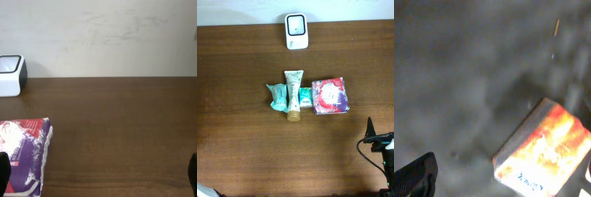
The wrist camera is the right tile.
In the photo, the orange box located at <549, 147> is found to the right of the gripper.
The along-axis distance from the fingertips to the orange box located at <549, 147> works out to 37 millimetres.
